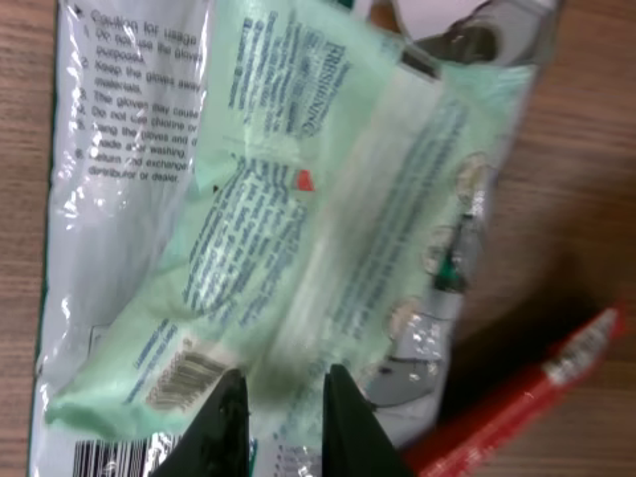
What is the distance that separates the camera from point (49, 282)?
4.32 inches

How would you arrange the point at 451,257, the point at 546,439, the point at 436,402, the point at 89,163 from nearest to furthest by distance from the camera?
the point at 89,163 → the point at 451,257 → the point at 436,402 → the point at 546,439

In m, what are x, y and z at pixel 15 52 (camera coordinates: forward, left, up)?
(0.107, 0.080, 0.049)

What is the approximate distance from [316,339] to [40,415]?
81 millimetres

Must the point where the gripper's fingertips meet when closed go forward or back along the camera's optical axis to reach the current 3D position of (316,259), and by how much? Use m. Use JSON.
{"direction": "forward", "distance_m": 0.022}

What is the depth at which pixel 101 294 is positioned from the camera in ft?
0.370

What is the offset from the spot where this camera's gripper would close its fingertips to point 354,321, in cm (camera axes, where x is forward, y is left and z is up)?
(2.8, -1.8, 1.0)

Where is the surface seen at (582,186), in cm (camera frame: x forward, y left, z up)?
(15.7, -9.2, 1.8)

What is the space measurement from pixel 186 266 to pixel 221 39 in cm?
5.9

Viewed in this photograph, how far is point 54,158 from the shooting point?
10.3 cm

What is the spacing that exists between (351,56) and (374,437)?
0.285 ft

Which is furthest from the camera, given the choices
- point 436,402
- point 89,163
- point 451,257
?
point 436,402

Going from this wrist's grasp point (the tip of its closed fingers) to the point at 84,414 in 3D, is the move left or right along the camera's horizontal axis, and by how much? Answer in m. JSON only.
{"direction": "left", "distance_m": 0.057}

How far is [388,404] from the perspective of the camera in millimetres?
140

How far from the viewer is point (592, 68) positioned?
0.479 ft

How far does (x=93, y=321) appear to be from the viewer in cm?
11.3

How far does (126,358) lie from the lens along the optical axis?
11.0 cm

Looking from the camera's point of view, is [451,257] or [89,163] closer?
[89,163]

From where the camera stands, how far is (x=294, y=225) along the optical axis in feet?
0.377

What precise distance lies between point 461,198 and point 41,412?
0.434ft

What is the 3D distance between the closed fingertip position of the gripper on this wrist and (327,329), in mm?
30

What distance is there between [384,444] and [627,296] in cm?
15.5

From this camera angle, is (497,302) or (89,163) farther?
(497,302)

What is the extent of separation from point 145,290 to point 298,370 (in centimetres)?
4.8

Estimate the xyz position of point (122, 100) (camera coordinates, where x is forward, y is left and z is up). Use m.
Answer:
(0.102, 0.048, 0.034)

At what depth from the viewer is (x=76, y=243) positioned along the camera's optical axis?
10.8 centimetres

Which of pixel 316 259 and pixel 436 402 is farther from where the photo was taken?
pixel 436 402
